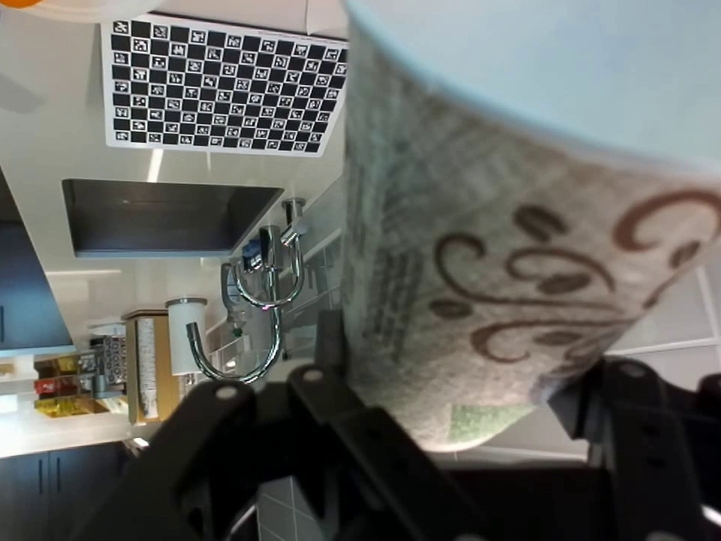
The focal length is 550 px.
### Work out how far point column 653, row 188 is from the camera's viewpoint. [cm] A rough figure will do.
7

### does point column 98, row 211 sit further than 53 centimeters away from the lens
yep

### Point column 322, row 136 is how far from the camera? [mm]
858

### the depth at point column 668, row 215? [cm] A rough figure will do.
8

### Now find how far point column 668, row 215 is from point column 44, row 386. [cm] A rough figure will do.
375

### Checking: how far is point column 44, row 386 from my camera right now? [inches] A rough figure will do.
127

